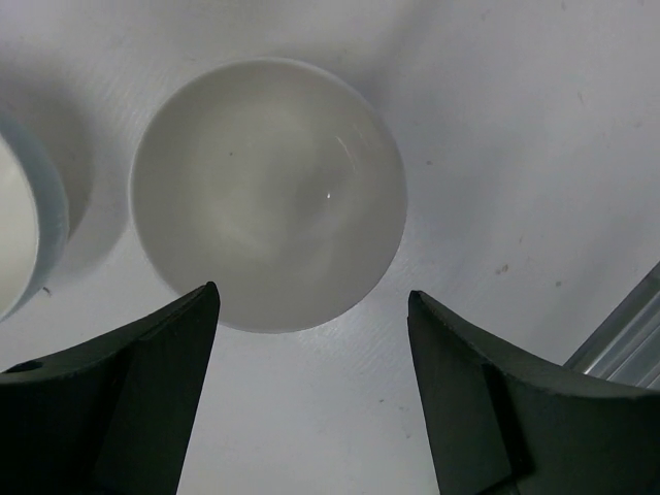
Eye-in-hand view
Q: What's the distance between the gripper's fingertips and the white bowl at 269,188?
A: roughly 101 mm
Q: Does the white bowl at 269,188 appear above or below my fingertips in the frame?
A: above
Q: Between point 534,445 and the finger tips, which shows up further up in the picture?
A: the finger tips
